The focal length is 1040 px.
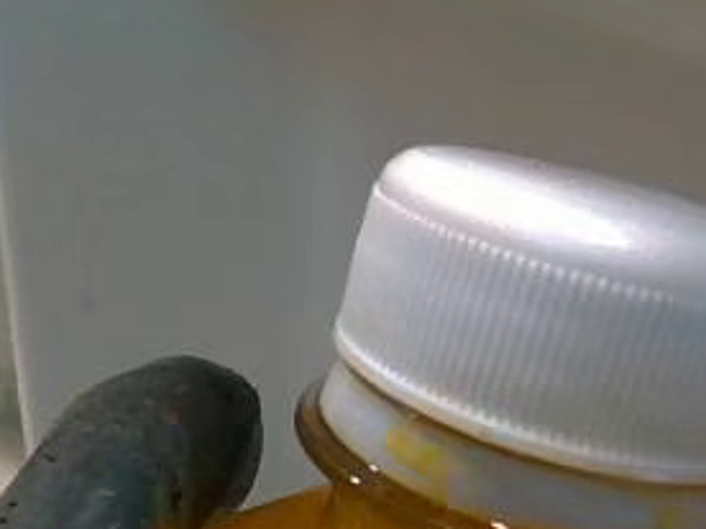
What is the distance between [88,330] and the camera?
0.905 ft

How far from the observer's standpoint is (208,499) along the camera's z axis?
7.2cm

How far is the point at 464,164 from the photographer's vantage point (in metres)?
0.07

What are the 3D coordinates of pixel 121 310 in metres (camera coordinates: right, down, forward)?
(-0.062, 0.012, 0.271)

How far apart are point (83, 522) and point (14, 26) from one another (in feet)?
0.65

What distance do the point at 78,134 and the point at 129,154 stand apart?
1.3 centimetres

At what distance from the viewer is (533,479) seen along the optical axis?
0.06 meters

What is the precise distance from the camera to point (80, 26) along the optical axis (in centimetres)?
23.4

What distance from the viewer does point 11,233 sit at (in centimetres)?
26.3

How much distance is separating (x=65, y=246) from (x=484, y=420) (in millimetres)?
219

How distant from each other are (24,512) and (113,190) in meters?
0.20

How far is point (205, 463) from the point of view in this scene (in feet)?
0.24

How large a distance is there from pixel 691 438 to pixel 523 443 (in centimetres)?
1.0

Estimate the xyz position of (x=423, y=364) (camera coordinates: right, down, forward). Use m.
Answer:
(0.004, 0.006, 0.064)

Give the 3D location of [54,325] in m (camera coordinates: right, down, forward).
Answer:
(-0.081, 0.017, 0.275)

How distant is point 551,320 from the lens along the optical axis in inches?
2.36

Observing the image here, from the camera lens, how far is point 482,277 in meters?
0.06
